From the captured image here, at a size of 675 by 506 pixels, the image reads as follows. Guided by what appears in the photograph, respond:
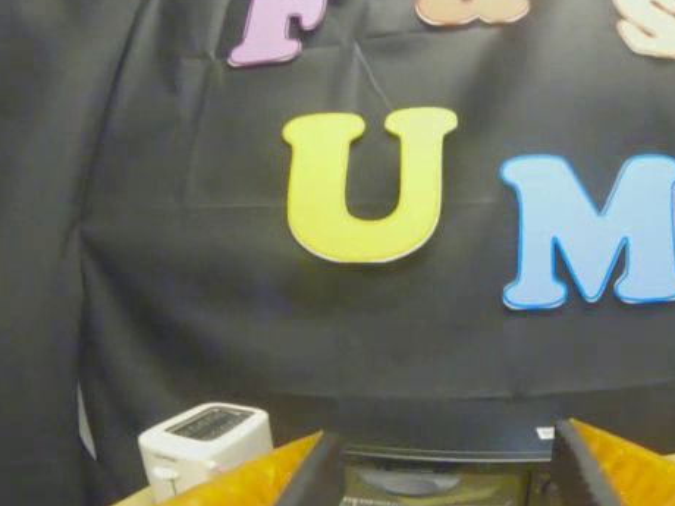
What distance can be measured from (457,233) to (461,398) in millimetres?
344

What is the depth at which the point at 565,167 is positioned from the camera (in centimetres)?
78.4

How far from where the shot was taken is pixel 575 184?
30.45 inches

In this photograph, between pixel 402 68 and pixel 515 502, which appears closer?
pixel 515 502

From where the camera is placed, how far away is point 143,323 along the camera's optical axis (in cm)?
99.2

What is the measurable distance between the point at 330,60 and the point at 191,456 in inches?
35.66

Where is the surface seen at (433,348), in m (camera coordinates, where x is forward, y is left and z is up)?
(0.819, -0.168, -0.198)

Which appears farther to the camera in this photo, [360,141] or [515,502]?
[360,141]

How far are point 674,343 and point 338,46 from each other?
39.28 inches

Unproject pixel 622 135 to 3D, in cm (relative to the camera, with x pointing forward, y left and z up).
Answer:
(75.7, -54.3, 25.7)

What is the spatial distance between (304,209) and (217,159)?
25.4 cm

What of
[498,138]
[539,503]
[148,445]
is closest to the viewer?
[539,503]

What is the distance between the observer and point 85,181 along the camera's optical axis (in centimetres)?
101.4

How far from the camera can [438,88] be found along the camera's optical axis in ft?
2.89

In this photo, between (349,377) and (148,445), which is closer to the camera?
(148,445)

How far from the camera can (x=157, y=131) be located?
1.04 m

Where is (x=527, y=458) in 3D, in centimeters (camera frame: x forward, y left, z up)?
(45.0, -19.9, -26.8)

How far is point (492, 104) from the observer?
845 millimetres

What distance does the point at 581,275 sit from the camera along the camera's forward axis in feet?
2.46

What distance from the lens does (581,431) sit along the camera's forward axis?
0.412 ft

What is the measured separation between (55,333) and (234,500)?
3.300ft

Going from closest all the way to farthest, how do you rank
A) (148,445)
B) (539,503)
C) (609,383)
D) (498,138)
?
(539,503), (148,445), (609,383), (498,138)

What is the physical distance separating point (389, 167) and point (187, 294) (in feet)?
1.69
